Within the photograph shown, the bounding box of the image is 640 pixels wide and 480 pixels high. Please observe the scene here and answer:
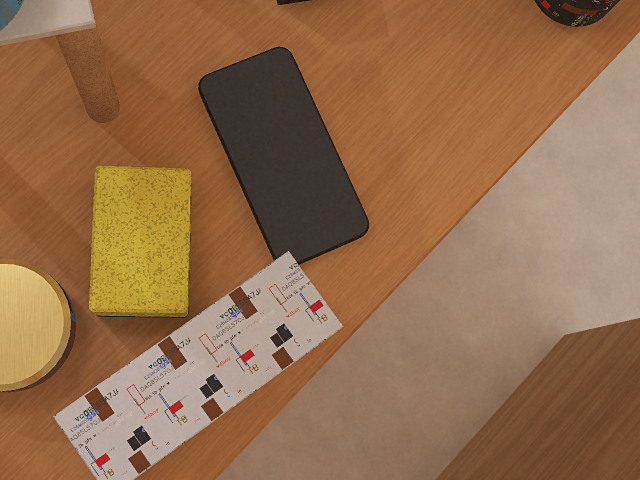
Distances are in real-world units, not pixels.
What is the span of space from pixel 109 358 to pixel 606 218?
3.696 feet

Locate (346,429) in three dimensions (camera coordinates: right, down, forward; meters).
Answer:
(0.040, 0.284, 1.541)

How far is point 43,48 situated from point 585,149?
1121 millimetres

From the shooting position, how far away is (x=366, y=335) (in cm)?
156.7

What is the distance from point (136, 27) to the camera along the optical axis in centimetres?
73.2

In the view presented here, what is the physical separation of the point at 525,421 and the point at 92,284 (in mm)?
857

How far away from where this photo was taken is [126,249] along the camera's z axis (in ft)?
2.19

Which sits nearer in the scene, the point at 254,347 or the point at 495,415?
the point at 254,347

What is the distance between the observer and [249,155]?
0.72 meters

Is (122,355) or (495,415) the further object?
(495,415)

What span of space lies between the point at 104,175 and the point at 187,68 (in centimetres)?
10.8

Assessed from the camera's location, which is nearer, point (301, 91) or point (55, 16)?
point (55, 16)

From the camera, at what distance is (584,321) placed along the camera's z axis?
1.61m

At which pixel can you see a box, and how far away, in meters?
(198, 372), 0.613 meters

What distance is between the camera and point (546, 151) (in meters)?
1.65

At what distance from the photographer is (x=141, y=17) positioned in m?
0.73

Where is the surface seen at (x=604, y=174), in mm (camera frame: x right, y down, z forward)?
(457, -105, 1651)

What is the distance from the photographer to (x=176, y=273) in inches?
26.36

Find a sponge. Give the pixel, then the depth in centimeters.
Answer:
(141,242), 67.0 centimeters
